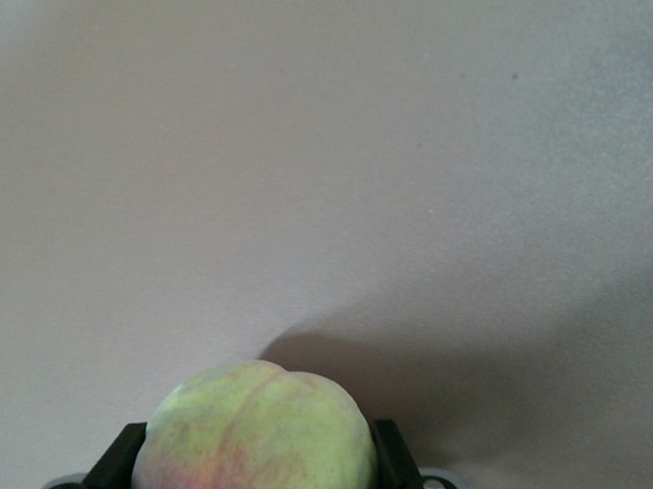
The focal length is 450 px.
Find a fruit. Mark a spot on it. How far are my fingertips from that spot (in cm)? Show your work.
Where the fingertips would meet: at (262, 435), depth ≈ 16.4 cm
Fruit: at (256, 456), depth ≈ 11.8 cm
Ahead = object depth − fingertip depth = 11.8 − 16.4 = -4.6 cm
Right of the fingertips ≈ 0.2 cm
Down from the fingertips ≈ -1.1 cm
Total distance = √(ahead² + right² + down²) = √((-4.6)² + 0.2² + (-1.1)²) = 4.7 cm
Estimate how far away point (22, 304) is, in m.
0.245
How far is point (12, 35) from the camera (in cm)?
24.3
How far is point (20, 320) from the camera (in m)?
0.246
